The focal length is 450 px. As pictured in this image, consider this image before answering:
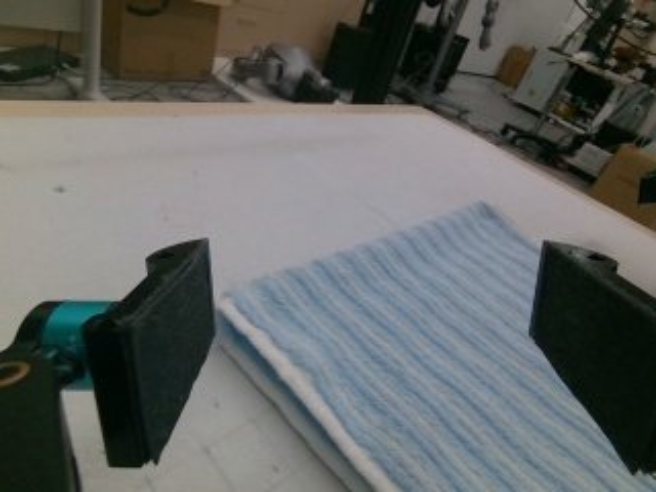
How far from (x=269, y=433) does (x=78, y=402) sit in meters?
0.07

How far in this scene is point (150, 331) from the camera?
0.229 ft

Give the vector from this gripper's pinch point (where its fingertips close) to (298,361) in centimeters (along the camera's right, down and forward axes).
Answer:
(-2.3, 4.3, 8.1)

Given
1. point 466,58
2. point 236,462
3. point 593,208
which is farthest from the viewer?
point 466,58

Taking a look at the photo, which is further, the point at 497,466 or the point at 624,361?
the point at 497,466

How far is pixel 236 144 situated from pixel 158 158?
0.07m

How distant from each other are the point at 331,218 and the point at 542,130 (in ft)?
13.12

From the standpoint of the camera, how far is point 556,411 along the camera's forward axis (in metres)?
0.22

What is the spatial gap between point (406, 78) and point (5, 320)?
12.961 feet

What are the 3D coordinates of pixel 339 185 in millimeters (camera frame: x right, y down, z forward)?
(9, -48, 353)

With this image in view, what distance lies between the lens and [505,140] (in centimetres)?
341.6

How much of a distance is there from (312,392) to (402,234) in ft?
0.51

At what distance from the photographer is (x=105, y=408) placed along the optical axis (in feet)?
0.22

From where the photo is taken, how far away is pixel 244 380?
17.9cm

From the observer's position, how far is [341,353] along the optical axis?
0.21 meters

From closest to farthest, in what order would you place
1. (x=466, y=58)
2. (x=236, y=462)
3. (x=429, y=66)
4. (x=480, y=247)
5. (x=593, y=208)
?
(x=236, y=462) < (x=480, y=247) < (x=593, y=208) < (x=429, y=66) < (x=466, y=58)

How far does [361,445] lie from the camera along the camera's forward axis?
17.0 centimetres

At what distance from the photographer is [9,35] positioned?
197.3 centimetres

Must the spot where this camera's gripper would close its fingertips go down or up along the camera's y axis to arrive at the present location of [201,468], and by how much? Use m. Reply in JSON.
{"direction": "down", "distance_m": 0.066}

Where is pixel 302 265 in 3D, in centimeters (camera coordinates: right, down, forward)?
(-1.4, 1.1, 25.1)

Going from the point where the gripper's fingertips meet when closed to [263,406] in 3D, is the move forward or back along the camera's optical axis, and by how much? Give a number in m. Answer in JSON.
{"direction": "forward", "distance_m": 0.058}

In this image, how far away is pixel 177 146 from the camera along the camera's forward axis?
12.85 inches

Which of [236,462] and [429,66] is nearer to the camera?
[236,462]

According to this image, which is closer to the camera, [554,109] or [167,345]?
[167,345]

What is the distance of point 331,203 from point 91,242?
0.530 ft

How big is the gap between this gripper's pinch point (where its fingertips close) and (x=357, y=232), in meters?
0.19

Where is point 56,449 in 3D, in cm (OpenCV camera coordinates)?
(-2.9, 2.2, 4.8)
